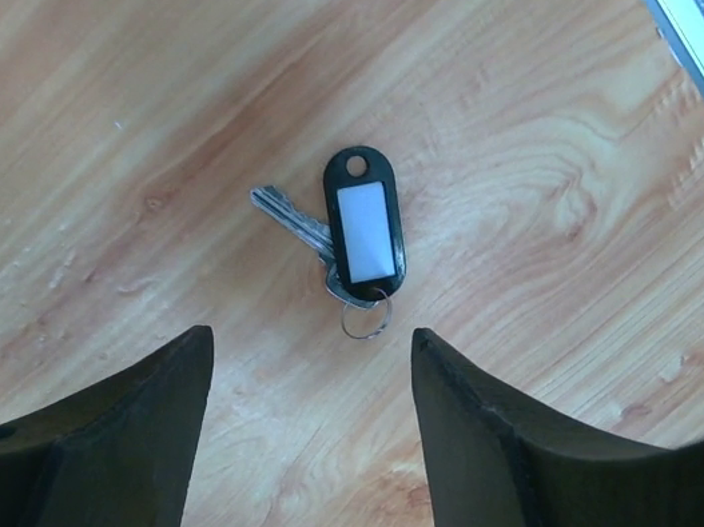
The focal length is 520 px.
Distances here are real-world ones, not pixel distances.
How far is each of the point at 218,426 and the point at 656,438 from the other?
165 mm

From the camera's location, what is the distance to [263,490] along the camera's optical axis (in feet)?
0.614

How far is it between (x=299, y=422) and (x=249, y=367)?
28mm

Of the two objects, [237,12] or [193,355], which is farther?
[237,12]

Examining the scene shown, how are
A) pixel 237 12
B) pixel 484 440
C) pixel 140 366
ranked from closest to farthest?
1. pixel 484 440
2. pixel 140 366
3. pixel 237 12

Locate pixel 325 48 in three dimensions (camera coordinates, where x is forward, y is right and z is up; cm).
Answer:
(15.0, -0.8, 6.2)

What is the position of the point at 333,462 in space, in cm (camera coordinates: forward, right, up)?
(18.7, -0.7, -7.2)

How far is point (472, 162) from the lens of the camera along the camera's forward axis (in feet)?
0.538

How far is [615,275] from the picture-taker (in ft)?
0.591

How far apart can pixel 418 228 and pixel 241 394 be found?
0.082 m

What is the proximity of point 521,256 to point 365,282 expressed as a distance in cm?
5.3

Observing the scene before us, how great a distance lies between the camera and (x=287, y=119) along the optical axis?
0.154 m

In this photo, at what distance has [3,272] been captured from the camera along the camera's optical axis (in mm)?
156

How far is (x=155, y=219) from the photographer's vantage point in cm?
15.7

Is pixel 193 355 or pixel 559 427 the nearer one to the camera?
pixel 559 427

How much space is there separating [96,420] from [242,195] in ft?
0.300

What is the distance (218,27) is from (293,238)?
0.064 m

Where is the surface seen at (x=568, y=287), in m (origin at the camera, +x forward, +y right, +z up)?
(0.179, 0.074, -0.008)

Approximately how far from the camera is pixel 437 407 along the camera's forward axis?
0.113 metres

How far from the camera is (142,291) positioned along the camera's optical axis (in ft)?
0.534

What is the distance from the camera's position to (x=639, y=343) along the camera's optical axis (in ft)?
0.618

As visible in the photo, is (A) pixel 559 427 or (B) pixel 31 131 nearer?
(A) pixel 559 427

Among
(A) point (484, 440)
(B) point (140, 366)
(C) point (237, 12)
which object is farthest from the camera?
(C) point (237, 12)
